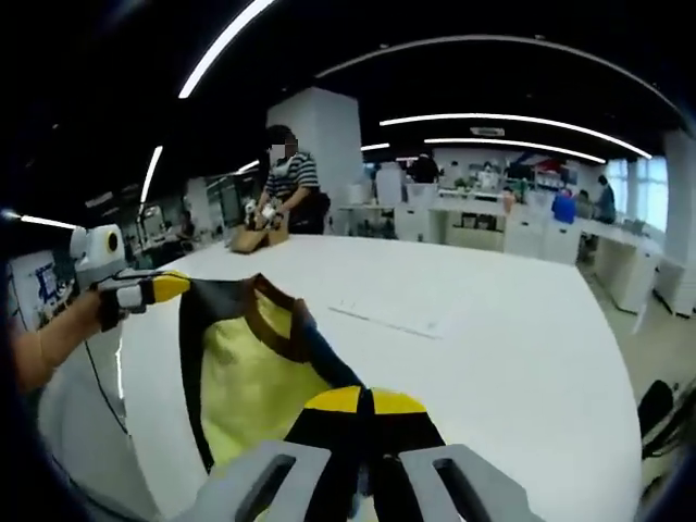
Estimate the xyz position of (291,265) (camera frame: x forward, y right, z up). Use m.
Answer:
(0.893, -0.269, 0.051)

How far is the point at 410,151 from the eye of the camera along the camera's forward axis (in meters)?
4.619

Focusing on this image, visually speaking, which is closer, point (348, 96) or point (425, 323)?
point (425, 323)

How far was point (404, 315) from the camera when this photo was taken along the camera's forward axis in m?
0.512

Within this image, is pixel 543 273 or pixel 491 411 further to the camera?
pixel 543 273

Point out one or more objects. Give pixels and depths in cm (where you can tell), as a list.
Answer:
- striped shirt (288, 179): 143.6 cm
- faint thin marking (409, 331): 46.0 cm
- table (511, 359): 33.5 cm
- garment (250, 375)
- cardboard box (256, 237): 118.4 cm

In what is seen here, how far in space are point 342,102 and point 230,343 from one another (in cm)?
359.6

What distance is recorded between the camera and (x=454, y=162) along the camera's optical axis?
453.9 cm

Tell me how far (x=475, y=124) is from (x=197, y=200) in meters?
6.749

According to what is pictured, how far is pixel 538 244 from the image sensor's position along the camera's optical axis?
1638mm

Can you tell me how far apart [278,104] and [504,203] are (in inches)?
127.92

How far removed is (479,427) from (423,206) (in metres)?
2.250

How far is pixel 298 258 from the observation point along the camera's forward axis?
97.6 centimetres

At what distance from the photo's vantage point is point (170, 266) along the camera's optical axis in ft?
3.952

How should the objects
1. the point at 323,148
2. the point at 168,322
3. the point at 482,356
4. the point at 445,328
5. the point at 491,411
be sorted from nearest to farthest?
the point at 491,411
the point at 482,356
the point at 445,328
the point at 168,322
the point at 323,148

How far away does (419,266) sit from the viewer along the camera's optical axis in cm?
76.4

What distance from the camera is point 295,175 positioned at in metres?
1.419

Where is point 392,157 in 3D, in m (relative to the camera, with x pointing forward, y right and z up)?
(4.739, 0.745, 2.791)
